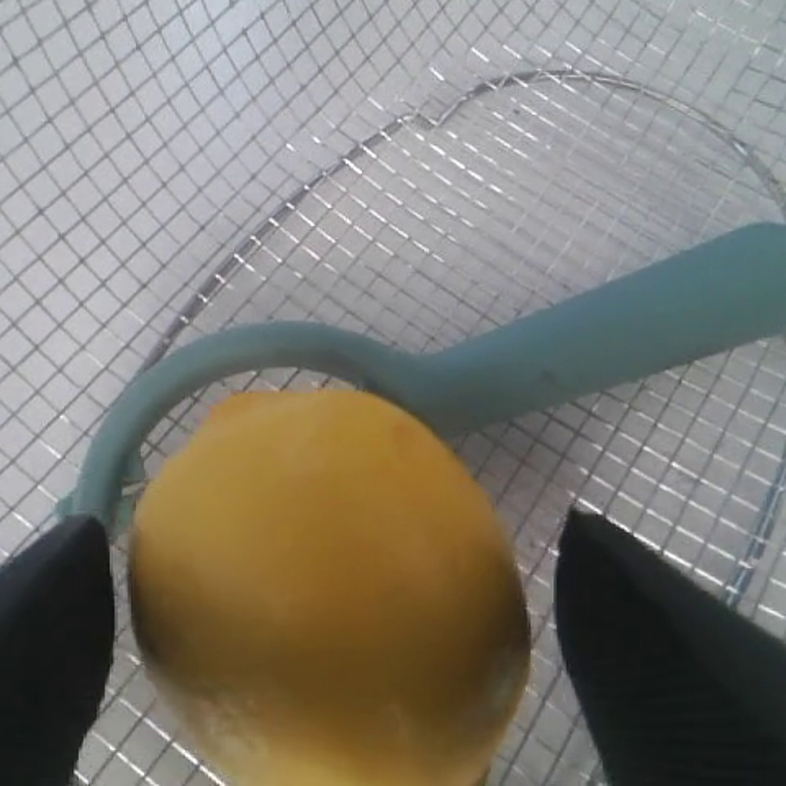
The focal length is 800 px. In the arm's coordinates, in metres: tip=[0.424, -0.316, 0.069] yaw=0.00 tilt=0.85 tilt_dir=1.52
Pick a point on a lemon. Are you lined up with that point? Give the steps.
Lemon: at (329, 605)
Where the gripper would land, going straight down: (336, 571)
Offset right in the picture ≈ -0.003 m
Offset up in the picture ≈ -0.010 m
Picture right, in the arm's axes = (cos(yaw), sin(yaw)) = (cos(0.00), sin(0.00)) = (1.000, 0.000)
Picture up, in the arm's axes = (-sin(yaw), cos(yaw)) = (0.000, 1.000)
Move = offset right × picture right + offset up × picture up = -0.003 × (1.000, 0.000) + (-0.010) × (0.000, 1.000) = (-0.003, -0.010) m
New position = tip + move = (0.424, -0.316) + (-0.003, -0.010) = (0.421, -0.326) m
Distance to move = √((-0.003)² + (-0.010)²) = 0.010 m
Lined up (within 0.02 m)? 0.010 < 0.02, so yes
